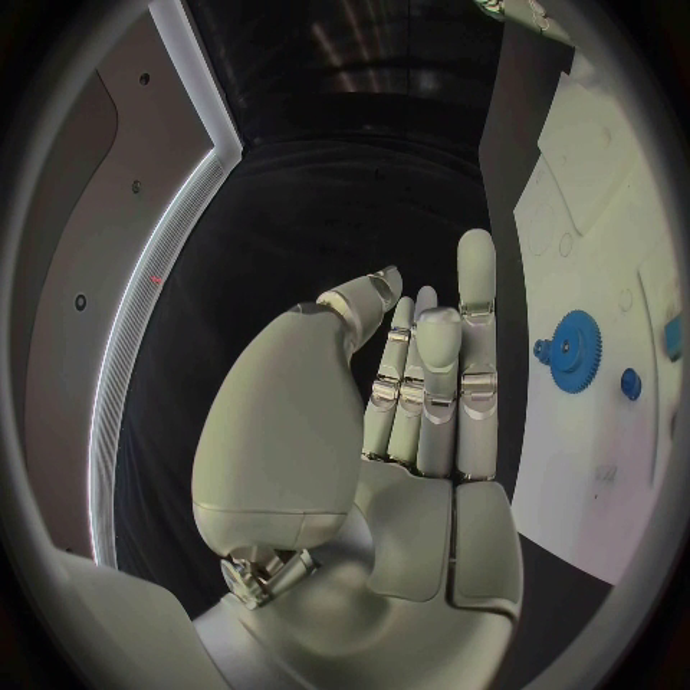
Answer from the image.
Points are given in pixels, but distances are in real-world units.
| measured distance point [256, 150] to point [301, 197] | 30.2 inches. |
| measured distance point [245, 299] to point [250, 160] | 37.1 inches. |
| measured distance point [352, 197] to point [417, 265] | 13.8 inches. |
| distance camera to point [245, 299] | 26.0 inches. |
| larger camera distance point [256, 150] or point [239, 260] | Point [256, 150]. |
